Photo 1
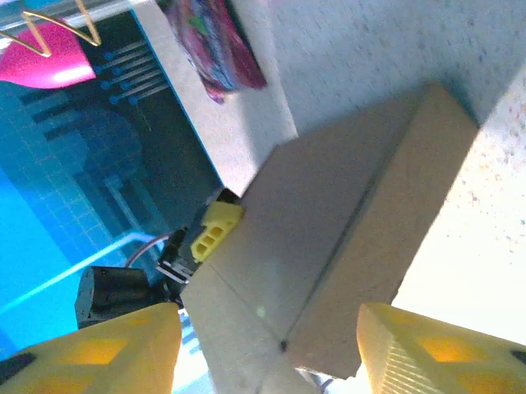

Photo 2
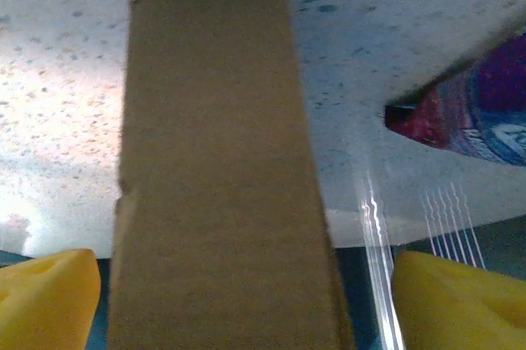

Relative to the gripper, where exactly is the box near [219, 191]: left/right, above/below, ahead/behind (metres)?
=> You'd move 0.005 m left, 0.025 m up and 0.002 m back.
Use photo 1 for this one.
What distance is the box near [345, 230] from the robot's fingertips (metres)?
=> About 0.077 m.
